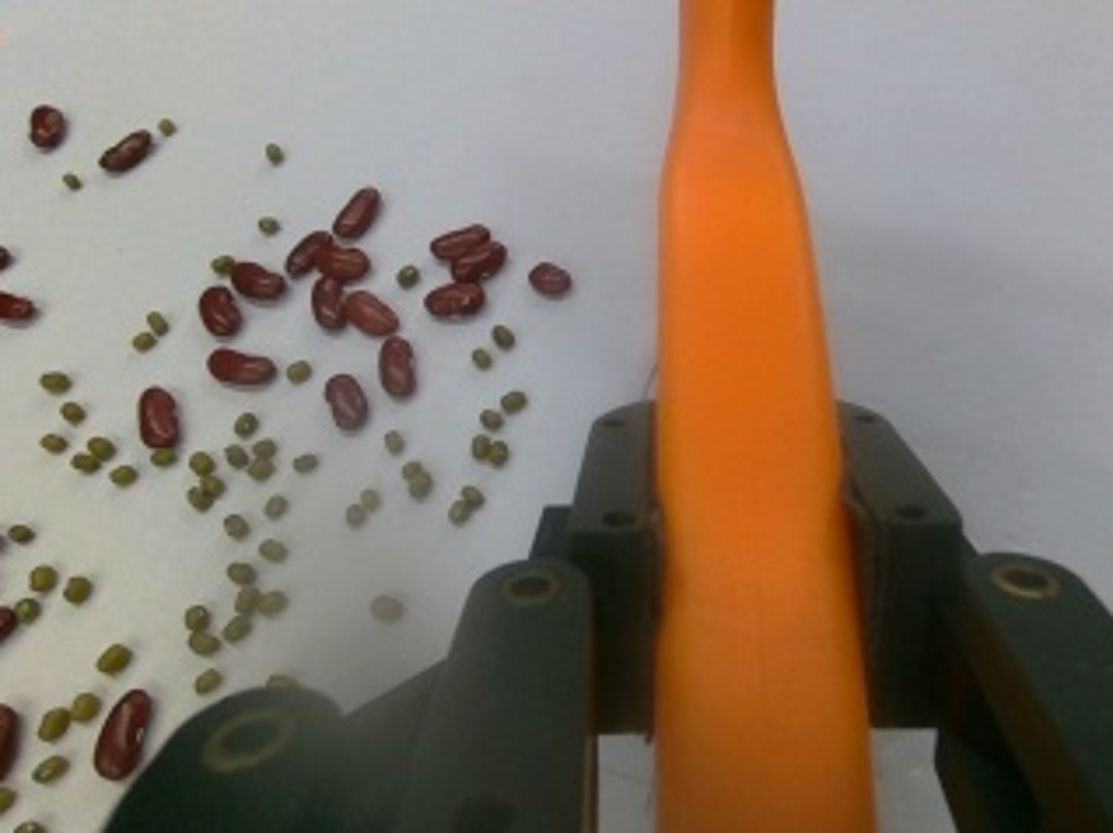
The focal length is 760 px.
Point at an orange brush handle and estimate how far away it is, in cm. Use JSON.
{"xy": [764, 719], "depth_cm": 7.1}
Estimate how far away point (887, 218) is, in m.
0.193
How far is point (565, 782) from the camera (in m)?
0.048
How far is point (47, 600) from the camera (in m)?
0.156
